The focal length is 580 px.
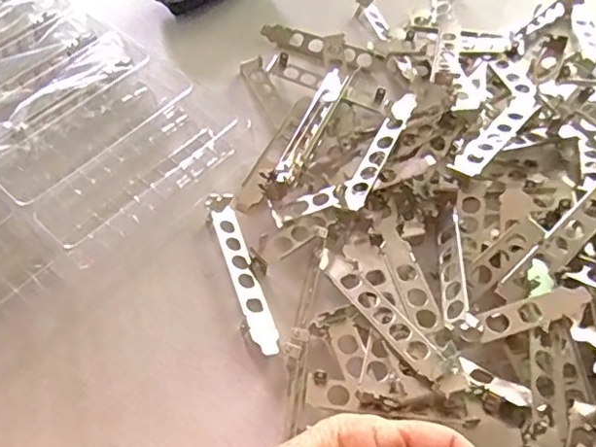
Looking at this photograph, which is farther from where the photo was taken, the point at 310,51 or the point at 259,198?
the point at 310,51

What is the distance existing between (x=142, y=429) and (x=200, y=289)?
0.096 meters

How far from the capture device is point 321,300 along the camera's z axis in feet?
1.269

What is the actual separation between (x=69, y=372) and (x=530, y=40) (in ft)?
1.544

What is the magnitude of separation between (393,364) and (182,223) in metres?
0.181

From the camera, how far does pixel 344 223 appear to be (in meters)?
0.415

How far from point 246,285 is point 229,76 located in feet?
0.698

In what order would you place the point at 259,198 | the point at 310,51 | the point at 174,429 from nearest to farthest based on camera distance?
the point at 174,429
the point at 259,198
the point at 310,51

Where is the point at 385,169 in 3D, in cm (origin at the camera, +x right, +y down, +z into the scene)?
(6.4, -4.0, 43.4)

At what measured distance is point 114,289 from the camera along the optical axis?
1.290 ft

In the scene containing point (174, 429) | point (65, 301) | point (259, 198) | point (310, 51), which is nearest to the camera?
point (174, 429)

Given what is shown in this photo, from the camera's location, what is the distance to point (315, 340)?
373 millimetres

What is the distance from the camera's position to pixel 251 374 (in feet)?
1.179

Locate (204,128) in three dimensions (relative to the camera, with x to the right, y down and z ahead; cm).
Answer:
(-7.6, -7.7, 47.1)

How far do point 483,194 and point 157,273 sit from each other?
232 mm

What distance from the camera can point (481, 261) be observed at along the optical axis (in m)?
0.388

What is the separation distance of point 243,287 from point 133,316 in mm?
75

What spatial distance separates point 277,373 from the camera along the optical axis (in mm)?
360

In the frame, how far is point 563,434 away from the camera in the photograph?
12.39 inches

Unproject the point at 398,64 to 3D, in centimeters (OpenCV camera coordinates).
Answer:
(8.6, -13.8, 51.1)

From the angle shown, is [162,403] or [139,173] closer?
[162,403]

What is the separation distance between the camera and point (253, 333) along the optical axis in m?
0.366
